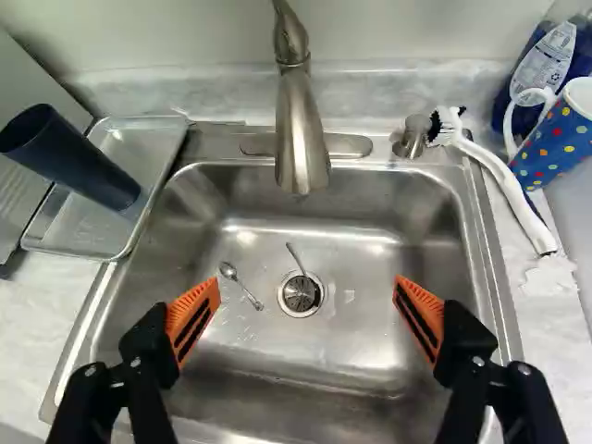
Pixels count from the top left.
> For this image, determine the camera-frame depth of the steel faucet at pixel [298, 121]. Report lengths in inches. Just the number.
7.2
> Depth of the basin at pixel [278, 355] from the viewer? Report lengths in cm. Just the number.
49.3
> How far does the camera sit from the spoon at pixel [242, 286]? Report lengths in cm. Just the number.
55.9
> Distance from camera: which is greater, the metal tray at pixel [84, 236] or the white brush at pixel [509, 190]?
metal tray
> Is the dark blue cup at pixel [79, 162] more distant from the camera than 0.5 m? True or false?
false
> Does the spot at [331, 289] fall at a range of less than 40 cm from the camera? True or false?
false
